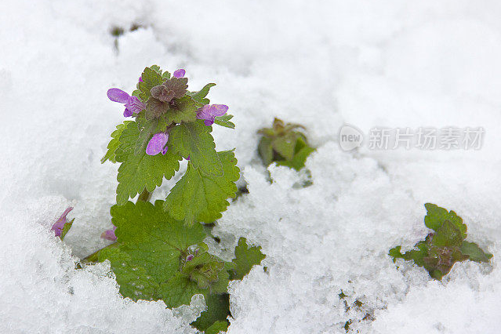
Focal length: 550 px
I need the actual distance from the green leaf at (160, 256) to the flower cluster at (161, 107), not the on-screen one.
about 1.9 inches
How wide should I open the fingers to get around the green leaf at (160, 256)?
about 1.0 inches
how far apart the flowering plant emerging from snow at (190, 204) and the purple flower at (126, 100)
about 1.3 inches
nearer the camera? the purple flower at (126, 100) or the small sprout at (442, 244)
the purple flower
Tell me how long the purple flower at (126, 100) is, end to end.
about 0.4 inches
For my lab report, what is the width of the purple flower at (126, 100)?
about 0.2 inches
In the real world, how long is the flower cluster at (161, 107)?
about 1.2 inches
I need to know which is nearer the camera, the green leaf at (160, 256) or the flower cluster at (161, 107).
the flower cluster
